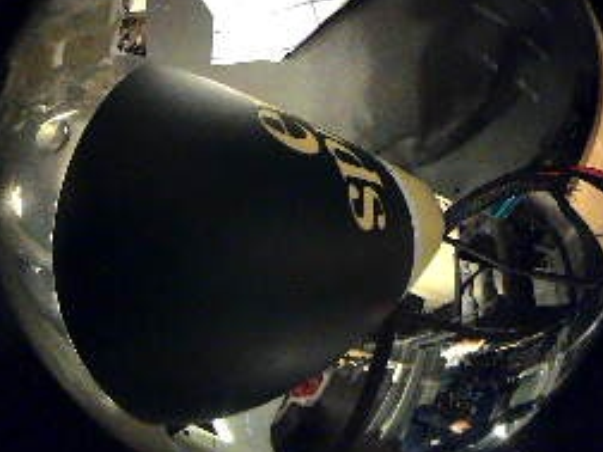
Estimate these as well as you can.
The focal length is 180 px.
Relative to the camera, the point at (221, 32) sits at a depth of 18 cm.
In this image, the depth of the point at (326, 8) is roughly 10 cm.
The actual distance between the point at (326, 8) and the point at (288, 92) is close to 15 cm.
